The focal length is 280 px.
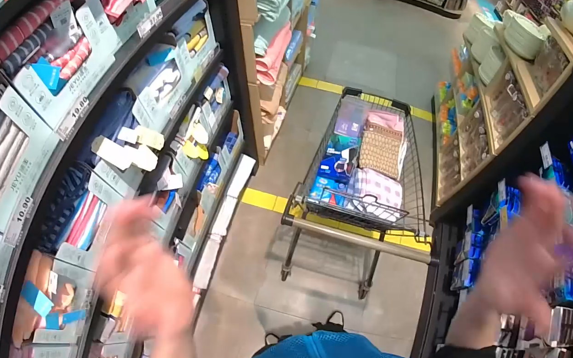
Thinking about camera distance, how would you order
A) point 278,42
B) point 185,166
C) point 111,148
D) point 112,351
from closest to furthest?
point 111,148
point 112,351
point 185,166
point 278,42

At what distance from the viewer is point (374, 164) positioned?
3.611 ft

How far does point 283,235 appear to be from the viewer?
169.1cm

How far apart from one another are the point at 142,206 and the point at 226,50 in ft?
2.00

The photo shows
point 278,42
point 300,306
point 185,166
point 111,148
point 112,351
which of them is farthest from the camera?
point 300,306

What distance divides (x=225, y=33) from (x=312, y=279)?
1.32 meters

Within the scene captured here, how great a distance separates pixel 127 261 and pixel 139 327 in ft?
0.19

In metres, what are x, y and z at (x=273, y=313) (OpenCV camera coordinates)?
(-0.072, 0.742, 1.425)

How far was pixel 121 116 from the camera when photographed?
54.5 centimetres

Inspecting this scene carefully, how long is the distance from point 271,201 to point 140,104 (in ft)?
3.86

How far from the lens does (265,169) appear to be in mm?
1799

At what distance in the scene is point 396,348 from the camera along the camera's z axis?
1274 millimetres

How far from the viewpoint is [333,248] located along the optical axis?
1.60 m

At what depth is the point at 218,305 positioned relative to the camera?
1426 millimetres

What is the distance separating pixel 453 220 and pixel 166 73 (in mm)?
1613

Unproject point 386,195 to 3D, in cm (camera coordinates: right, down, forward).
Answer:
(39.2, 6.1, 106.0)

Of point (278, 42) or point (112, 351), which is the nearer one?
point (112, 351)

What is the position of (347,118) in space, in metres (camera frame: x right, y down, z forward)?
(0.265, -0.267, 1.197)

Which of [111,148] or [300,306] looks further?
[300,306]

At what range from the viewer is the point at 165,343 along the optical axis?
10.91 inches

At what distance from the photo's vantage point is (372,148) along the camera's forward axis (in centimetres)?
110.8

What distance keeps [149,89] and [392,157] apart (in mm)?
934
